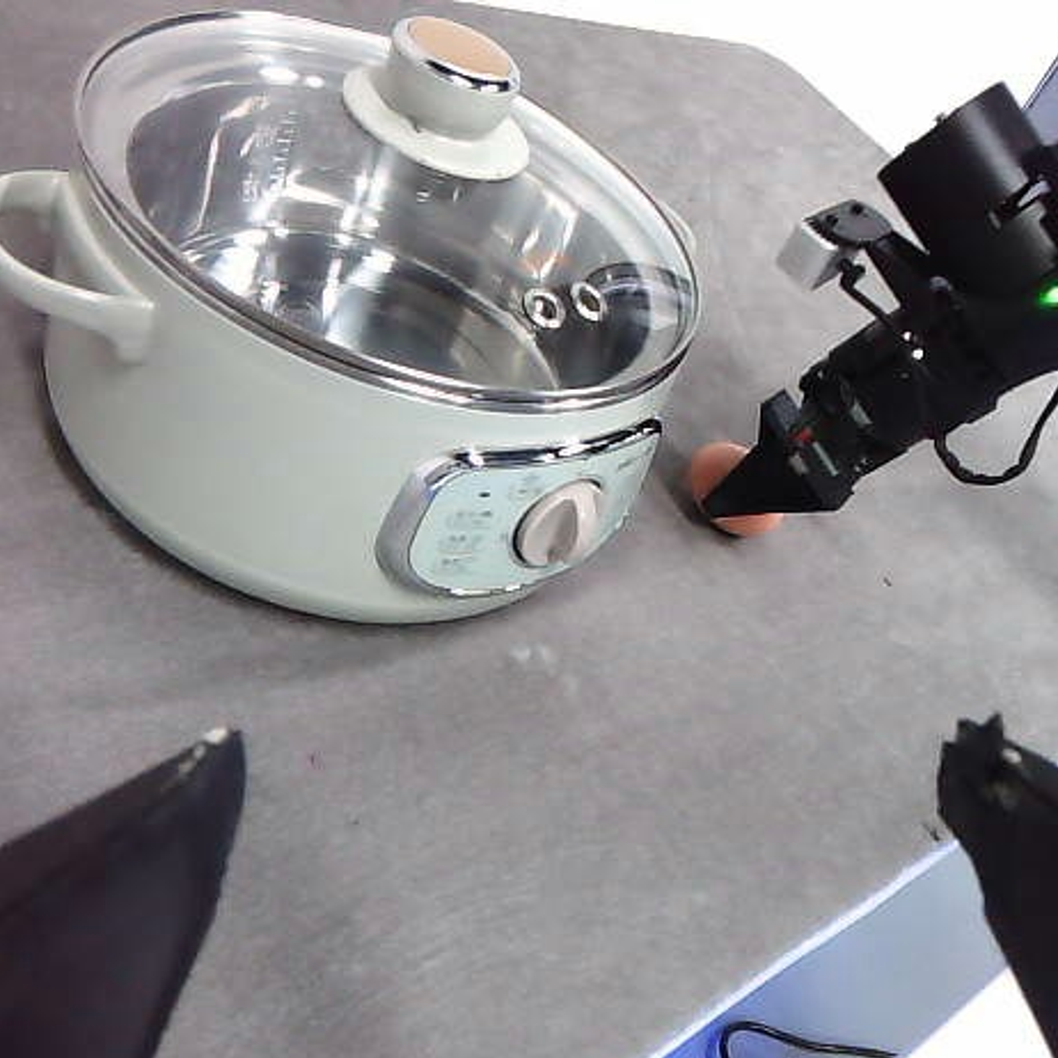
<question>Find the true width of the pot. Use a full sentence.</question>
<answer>The pot is roughly 24.4 cm across.</answer>
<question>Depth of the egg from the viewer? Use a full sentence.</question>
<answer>The distance between the camera and the egg comes out to 55.0 cm.</answer>
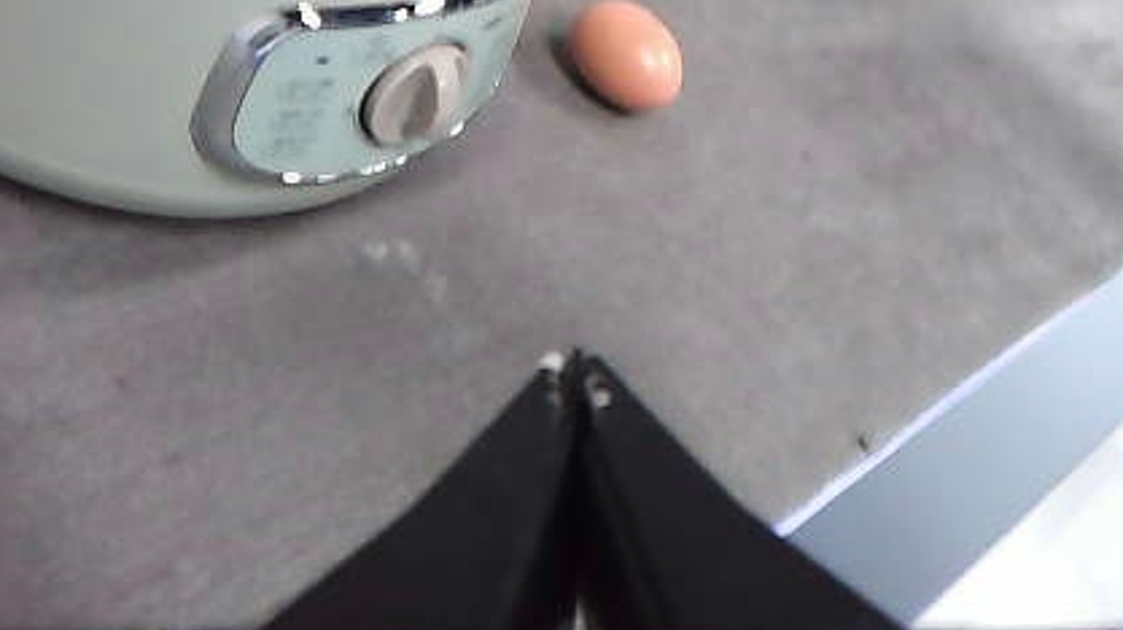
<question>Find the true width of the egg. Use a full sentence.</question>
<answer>The egg is roughly 6.0 cm across.</answer>
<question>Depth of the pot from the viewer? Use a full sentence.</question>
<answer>The distance between the camera and the pot comes out to 34.2 cm.</answer>
